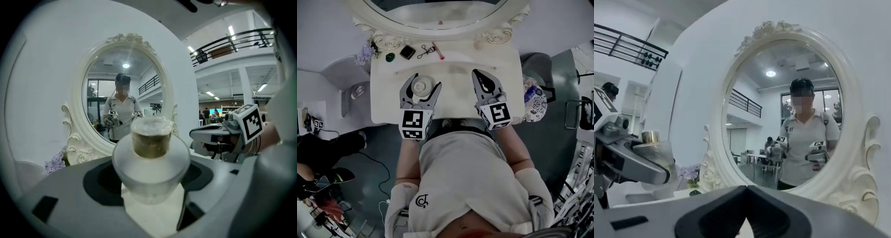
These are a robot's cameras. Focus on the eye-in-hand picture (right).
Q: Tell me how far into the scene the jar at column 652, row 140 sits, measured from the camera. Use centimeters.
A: around 14.8 centimeters
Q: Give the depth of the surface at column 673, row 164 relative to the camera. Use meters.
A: around 0.155 meters
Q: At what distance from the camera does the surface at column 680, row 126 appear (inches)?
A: around 34.1 inches
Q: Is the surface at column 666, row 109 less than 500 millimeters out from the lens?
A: no
